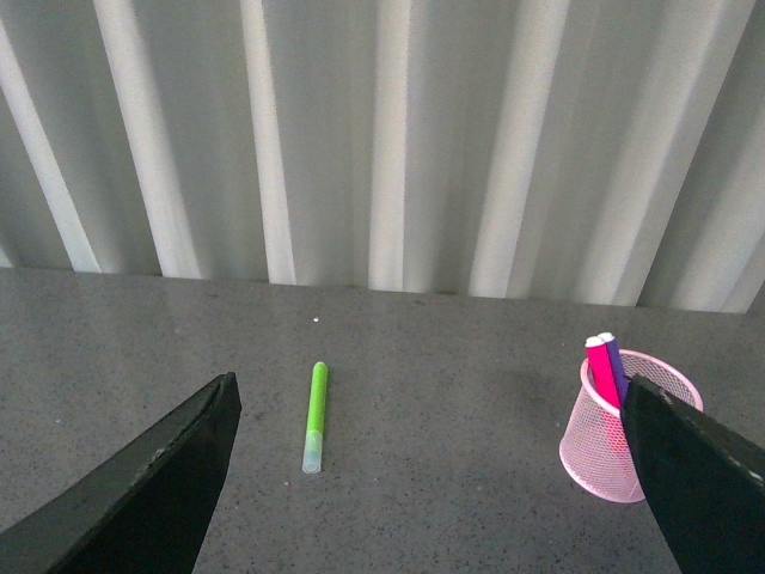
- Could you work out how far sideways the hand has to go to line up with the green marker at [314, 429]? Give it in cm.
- Maybe 7.0 centimeters left.
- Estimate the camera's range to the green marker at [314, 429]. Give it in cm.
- Approximately 43.9 centimeters.
